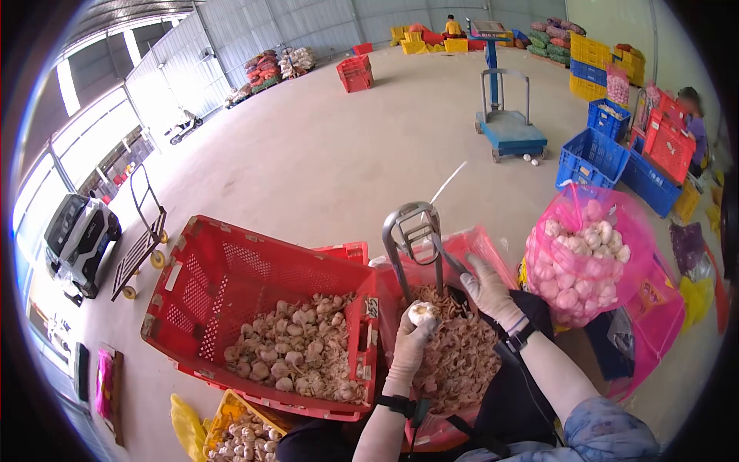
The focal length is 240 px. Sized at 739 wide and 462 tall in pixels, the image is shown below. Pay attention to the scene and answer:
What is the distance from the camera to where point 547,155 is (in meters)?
1.53

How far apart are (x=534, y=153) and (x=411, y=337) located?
1.84 metres

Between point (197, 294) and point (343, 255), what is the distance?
0.56 m

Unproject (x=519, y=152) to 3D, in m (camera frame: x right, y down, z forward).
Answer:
(1.081, -0.570, 1.538)

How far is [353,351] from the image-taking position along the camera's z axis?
58.0cm

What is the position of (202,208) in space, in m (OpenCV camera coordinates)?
(-2.073, -0.215, 2.230)

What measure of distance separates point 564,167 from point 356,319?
4.878 feet

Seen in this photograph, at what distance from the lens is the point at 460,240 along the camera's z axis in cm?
80.3

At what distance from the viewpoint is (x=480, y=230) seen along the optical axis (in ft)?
2.63

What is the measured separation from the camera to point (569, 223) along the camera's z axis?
46.3 cm

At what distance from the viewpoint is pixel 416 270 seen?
0.83m

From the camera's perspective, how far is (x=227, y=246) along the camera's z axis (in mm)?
690

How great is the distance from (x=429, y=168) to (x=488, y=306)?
1.44 meters

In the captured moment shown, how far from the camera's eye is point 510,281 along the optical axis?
0.66 metres

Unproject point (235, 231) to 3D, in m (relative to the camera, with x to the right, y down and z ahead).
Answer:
(-0.434, 0.016, 0.627)

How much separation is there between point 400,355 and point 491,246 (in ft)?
1.73

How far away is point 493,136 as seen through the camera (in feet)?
5.16
